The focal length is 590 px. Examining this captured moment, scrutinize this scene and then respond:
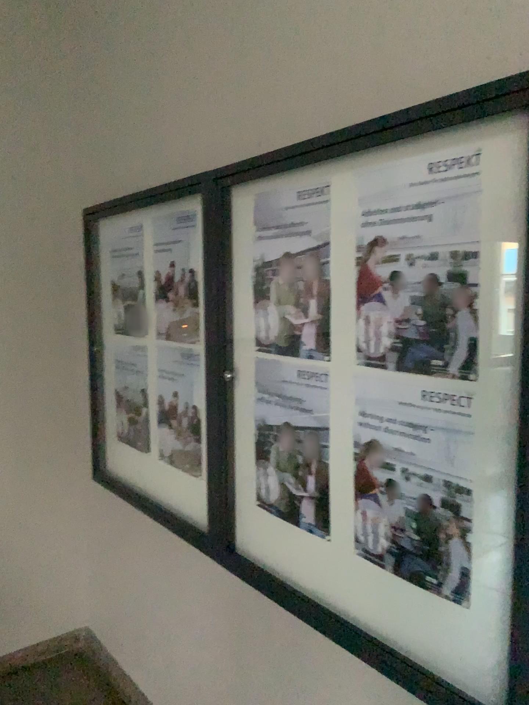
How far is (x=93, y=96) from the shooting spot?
93.2 inches

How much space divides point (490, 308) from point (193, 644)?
1.59m

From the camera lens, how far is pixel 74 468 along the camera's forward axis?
2.69 m

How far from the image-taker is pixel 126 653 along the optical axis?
2469 mm

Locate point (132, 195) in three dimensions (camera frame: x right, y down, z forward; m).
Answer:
(-0.47, -0.54, 2.11)

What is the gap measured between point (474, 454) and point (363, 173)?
61cm

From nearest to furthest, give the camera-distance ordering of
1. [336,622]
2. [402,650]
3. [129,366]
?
[402,650], [336,622], [129,366]

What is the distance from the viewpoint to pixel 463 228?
1060 mm

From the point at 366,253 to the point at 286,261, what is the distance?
0.88 feet

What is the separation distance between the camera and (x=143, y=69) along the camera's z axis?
2.01 m

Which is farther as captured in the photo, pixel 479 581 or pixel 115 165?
pixel 115 165

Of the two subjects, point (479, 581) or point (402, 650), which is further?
point (402, 650)

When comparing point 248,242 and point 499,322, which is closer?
point 499,322

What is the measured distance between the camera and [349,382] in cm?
131

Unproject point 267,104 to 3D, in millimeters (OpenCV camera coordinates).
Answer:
(10, -610, 1491)

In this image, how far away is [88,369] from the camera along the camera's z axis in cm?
255

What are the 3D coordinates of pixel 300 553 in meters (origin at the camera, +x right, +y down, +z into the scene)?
(0.09, 0.53, 1.49)

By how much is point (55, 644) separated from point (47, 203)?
6.50 ft

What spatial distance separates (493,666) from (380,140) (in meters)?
1.01

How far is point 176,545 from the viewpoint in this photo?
2.05 m

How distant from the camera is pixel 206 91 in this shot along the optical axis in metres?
1.71

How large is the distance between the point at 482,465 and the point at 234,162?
103 centimetres

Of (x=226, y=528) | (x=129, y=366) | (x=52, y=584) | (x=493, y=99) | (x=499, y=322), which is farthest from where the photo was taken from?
(x=52, y=584)
